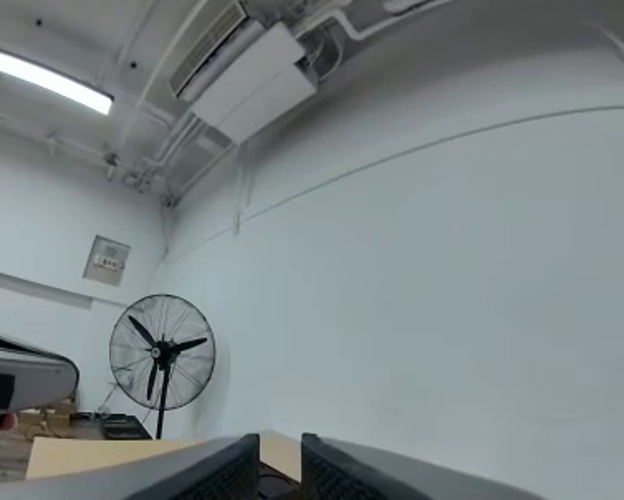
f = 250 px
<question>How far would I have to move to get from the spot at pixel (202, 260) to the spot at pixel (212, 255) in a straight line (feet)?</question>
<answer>0.6 ft</answer>
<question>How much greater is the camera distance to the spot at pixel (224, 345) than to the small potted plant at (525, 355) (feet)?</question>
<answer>I don't see a small potted plant.</answer>
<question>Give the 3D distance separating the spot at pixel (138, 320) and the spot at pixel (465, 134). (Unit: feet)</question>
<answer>6.8 ft</answer>
